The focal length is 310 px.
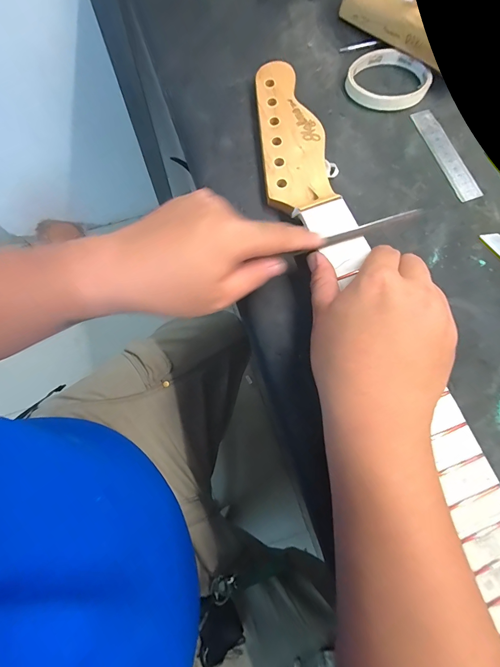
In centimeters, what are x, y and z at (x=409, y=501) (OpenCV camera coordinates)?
(9.2, 9.7, 17.8)

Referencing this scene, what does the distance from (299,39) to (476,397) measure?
44.8 cm

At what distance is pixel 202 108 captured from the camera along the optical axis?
347 millimetres

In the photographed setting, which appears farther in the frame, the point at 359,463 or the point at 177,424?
the point at 177,424

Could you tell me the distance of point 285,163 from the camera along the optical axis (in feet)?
1.021

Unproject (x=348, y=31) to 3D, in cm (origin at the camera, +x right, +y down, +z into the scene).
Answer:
(12.1, -37.1, 37.7)

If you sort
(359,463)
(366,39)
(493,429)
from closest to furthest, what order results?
(359,463), (493,429), (366,39)

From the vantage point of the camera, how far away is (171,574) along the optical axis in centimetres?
29.8

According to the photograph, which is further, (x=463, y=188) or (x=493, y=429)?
(x=463, y=188)

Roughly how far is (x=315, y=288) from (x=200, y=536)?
14.88 inches

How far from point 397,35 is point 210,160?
25.9cm

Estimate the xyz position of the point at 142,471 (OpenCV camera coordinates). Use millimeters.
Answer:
(-138, 177, 396)

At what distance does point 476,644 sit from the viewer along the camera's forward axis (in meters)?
0.162

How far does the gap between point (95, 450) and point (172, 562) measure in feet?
0.458

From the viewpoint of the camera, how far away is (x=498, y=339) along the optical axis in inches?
11.27

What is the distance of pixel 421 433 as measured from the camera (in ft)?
0.650

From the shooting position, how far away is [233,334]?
51.5 centimetres

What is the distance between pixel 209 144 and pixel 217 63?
11.5 centimetres

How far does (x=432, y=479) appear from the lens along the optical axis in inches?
7.60

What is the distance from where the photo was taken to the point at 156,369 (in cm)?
47.0

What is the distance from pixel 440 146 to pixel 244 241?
28.2 centimetres

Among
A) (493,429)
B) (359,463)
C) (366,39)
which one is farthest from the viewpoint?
(366,39)

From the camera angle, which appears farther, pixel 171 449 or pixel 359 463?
pixel 171 449
